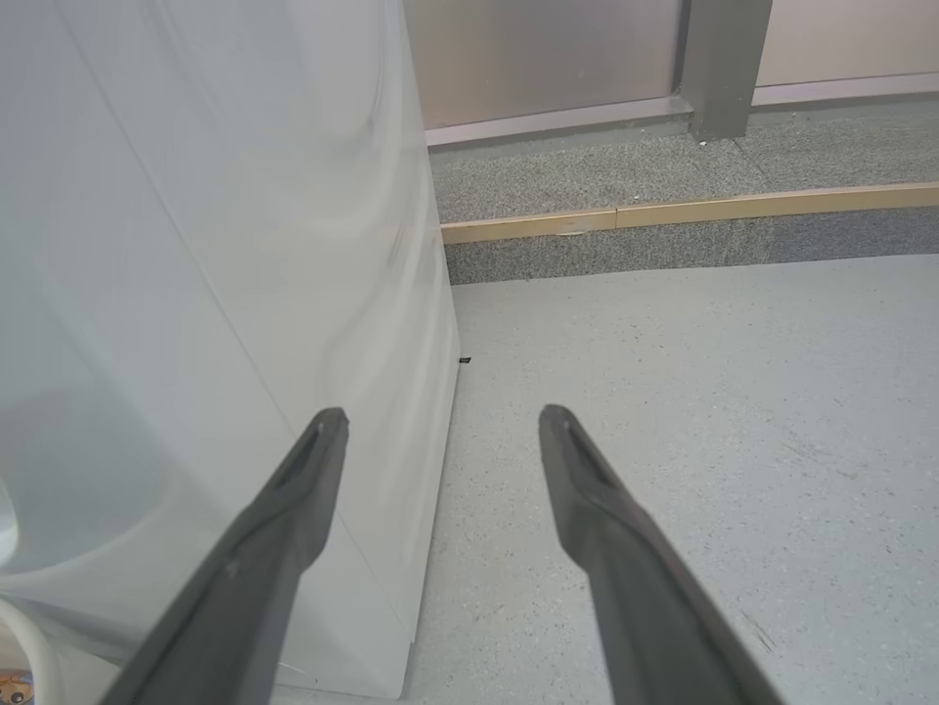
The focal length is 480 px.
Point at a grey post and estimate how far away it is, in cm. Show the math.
Location: (726, 32)
Edge pixels: (683, 66), (757, 71)
Size in the image = √((757 − 683)² + (71 − 66)²) = 74 px
Physical size ≈ 12.9 cm
Depth = focal length × physical size / size in the image = 480 × 12.9 / 74 = 83.7 cm
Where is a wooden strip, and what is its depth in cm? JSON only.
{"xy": [557, 223], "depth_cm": 77.7}
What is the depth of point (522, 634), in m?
0.43
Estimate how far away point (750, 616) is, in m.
0.41
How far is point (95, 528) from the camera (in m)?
0.20
